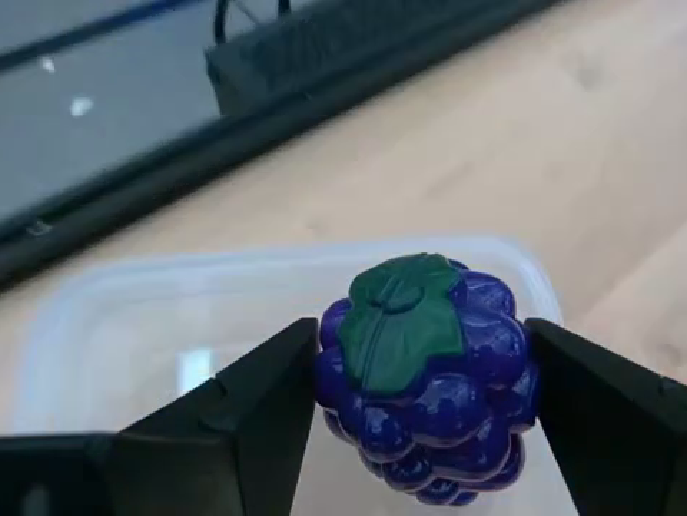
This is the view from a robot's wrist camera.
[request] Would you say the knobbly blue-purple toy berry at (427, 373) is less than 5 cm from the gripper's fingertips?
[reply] yes
